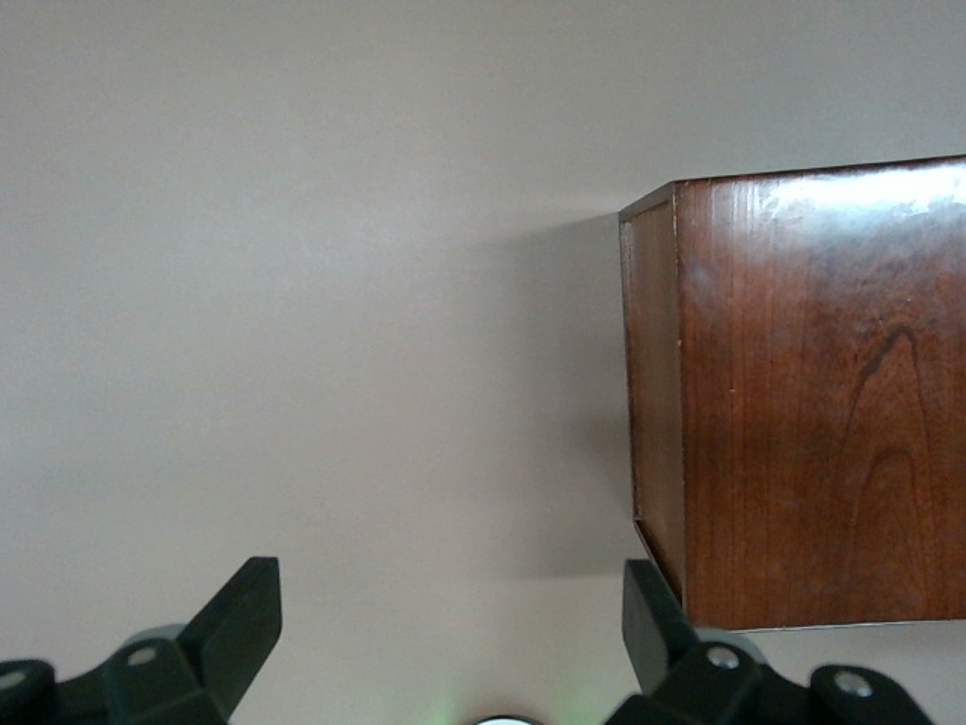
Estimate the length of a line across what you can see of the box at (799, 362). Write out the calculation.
Real size ≈ 33.4 cm
Edges: (791, 173), (812, 622)
Size in the image = √((812 - 791)² + (622 - 173)²) = 449 px
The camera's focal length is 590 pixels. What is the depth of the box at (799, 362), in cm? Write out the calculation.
Distance = focal length × real size / size in the image = 590 × 33.4 / 449 = 43.9 cm
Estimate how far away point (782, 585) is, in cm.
44.1
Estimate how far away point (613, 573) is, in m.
0.666
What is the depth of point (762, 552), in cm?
43.8
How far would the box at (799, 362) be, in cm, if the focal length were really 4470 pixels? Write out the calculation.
Distance = focal length × real size / size in the image = 4470 × 33.4 / 449 = 332.5 cm
